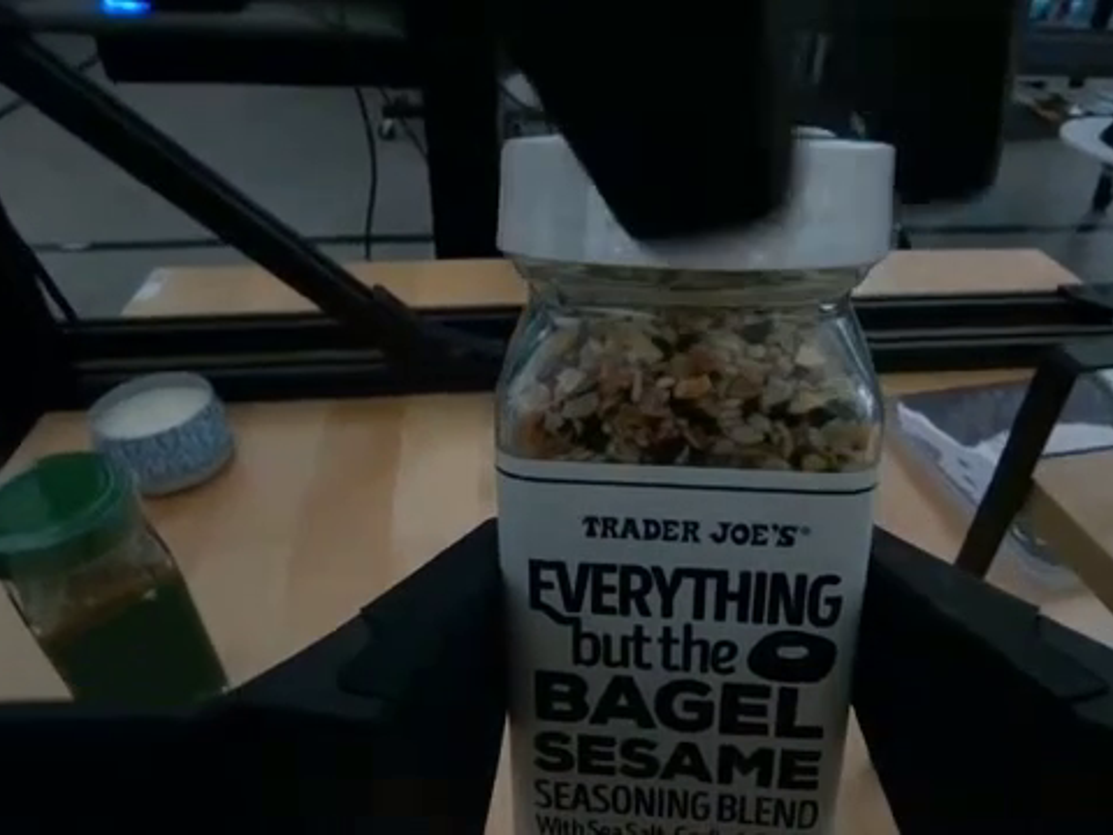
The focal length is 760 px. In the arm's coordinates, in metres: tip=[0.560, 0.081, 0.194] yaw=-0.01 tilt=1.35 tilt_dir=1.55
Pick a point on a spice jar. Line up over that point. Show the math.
Spice jar: at (692, 416)
Spot straight below the gripper: below the picture
Error right in the picture ≈ -0.002 m
Error up in the picture ≈ -0.016 m (measured parallel to the ground, though from here the point appears above the landing spot)
Picture right, in the arm's axes = (cos(yaw), sin(yaw)) = (cos(-0.01), sin(-0.01)) = (1.000, -0.010)
Picture up, in the arm's axes = (-sin(yaw), cos(yaw)) = (0.010, 1.000)
Move = error right × picture right + error up × picture up = -0.002 × (1.000, -0.010) + (-0.016) × (0.010, 1.000) = (-0.002, -0.016) m
Goal = tip + move = (0.560, 0.081) + (-0.002, -0.016) = (0.558, 0.065) m
Distance to move = √((-0.002)² + (-0.016)²) = 0.016 m
Lined up before moving (within 0.02 m)? 0.016 < 0.02, so yes
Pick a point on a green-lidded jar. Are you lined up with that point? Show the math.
Green-lidded jar: at (63, 541)
Spot straight below the gripper: below the picture
Error right in the picture ≈ -0.165 m
Error up in the picture ≈ 0.081 m
Picture right, in the arm's axes = (cos(yaw), sin(yaw)) = (cos(-0.01), sin(-0.01)) = (1.000, -0.010)
Picture up, in the arm's axes = (-sin(yaw), cos(yaw)) = (0.010, 1.000)
Move = error right × picture right + error up × picture up = -0.165 × (1.000, -0.010) + 0.081 × (0.010, 1.000) = (-0.164, 0.083) m
Goal = tip + move = (0.560, 0.081) + (-0.164, 0.083) = (0.396, 0.164) m
Distance to move = √((-0.164)² + 0.083²) = 0.184 m
Lined up (within 0.02 m)? 0.184 ≥ 0.02, so no
